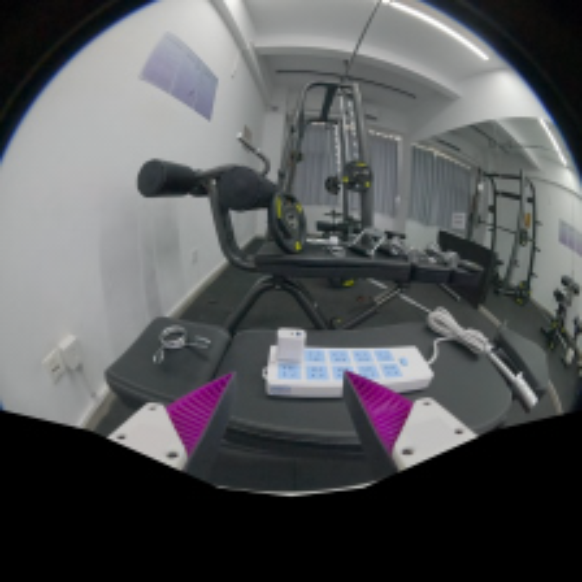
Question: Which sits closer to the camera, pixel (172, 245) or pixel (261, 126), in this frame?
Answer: Pixel (172, 245).

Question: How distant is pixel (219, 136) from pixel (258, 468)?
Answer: 2.30 meters.

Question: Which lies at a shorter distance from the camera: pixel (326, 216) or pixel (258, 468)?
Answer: Pixel (258, 468).

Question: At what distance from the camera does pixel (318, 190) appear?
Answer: 4.20 meters.

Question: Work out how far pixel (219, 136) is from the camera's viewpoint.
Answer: 1.61 meters.

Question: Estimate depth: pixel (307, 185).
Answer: 4.18 meters.

